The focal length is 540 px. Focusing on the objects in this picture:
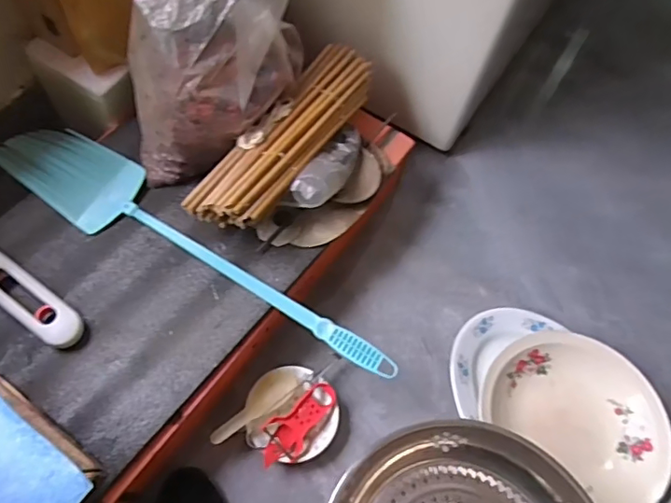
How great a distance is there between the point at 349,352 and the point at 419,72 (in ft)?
1.459

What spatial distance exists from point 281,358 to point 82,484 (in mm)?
382

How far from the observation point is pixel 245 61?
25.19 inches

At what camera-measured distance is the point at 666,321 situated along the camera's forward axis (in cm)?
82.5

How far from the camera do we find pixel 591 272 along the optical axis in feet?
2.757

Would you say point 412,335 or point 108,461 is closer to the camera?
point 108,461

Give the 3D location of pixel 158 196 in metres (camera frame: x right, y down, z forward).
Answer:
(-0.240, -0.074, 0.707)

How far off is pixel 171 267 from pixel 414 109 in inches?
18.13

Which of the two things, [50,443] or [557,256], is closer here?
[50,443]

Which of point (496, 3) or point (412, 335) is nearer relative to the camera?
point (496, 3)

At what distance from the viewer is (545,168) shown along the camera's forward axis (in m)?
0.939

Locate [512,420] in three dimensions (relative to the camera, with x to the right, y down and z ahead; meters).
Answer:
(0.226, 0.217, 0.708)

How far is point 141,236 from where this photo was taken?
680mm

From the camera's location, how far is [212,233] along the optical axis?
0.691 m

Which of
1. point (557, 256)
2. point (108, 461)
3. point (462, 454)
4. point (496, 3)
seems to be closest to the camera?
point (108, 461)

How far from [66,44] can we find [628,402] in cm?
87.1

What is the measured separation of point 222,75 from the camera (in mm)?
629

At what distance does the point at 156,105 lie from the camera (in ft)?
2.082

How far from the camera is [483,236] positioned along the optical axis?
33.84 inches

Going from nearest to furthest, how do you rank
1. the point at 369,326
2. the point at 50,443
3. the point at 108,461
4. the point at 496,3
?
1. the point at 50,443
2. the point at 108,461
3. the point at 496,3
4. the point at 369,326

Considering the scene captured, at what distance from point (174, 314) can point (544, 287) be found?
1.766ft

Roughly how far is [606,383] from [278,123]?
0.543 meters

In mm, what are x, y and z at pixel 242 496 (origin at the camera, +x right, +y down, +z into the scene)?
(-116, 301, 652)
